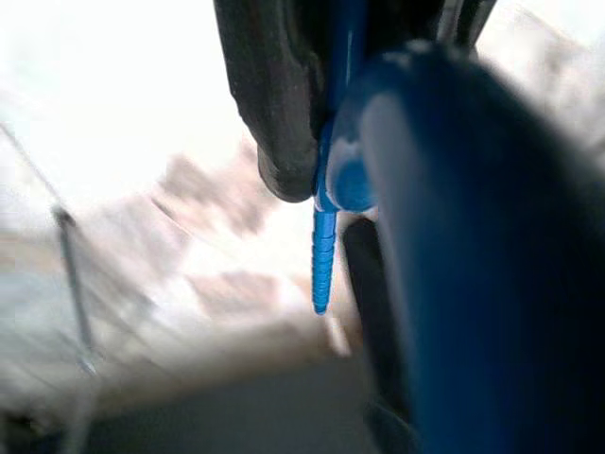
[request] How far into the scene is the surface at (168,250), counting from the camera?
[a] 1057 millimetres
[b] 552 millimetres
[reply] a
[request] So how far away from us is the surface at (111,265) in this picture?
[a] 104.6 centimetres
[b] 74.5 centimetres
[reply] a
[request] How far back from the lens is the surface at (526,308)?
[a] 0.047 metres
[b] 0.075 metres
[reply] a
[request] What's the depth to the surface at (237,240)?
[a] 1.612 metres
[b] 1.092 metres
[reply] b
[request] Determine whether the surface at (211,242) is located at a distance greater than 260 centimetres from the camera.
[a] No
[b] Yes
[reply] a
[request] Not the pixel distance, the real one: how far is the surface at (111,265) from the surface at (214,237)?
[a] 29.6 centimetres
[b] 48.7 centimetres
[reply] a
